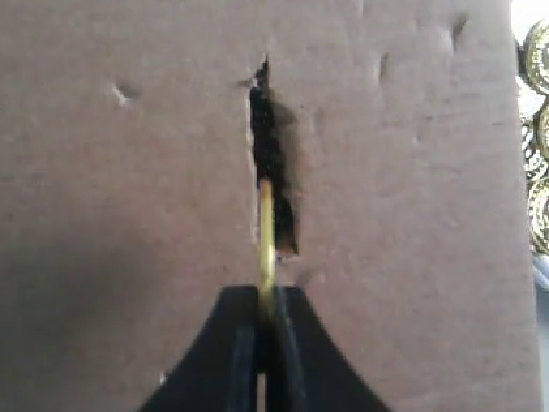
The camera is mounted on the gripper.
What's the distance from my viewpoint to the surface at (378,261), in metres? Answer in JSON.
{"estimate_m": 0.156}
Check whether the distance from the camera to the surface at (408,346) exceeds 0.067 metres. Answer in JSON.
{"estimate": true}
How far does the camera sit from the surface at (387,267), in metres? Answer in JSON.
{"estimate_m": 0.156}
